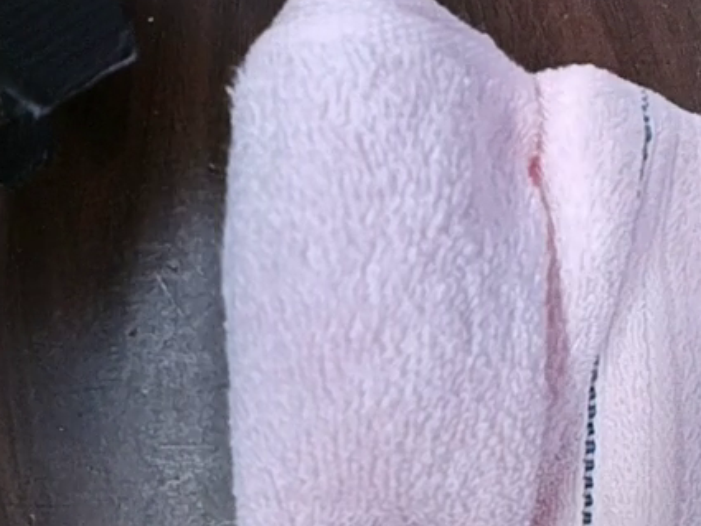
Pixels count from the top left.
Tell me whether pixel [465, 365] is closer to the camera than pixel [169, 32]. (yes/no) yes
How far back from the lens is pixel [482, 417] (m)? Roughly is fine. about 0.07 meters
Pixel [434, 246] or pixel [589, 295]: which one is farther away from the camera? pixel [589, 295]
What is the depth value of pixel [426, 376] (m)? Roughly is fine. about 0.07 meters
